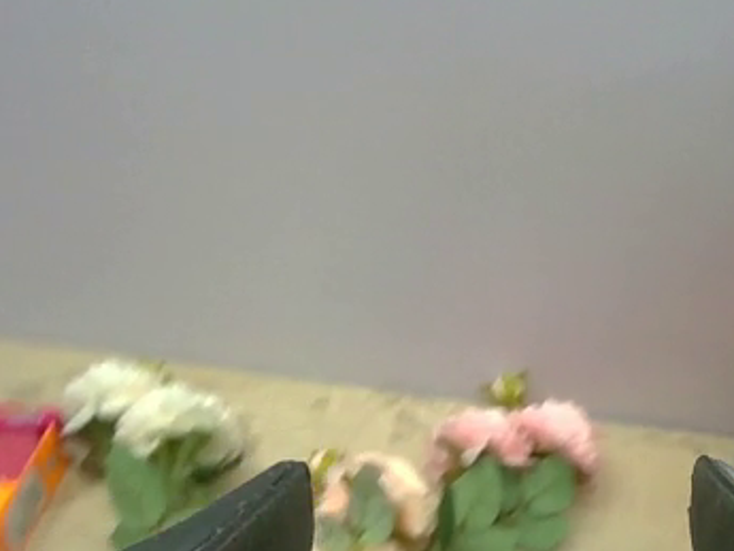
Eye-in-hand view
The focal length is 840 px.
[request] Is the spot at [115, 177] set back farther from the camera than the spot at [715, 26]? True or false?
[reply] True
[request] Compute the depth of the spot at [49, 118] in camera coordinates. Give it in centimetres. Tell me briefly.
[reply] 63.0 centimetres.
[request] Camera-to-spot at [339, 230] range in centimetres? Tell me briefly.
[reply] Close to 61.2 centimetres.
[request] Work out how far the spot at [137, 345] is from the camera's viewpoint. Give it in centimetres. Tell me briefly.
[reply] I'd estimate 71.7 centimetres.
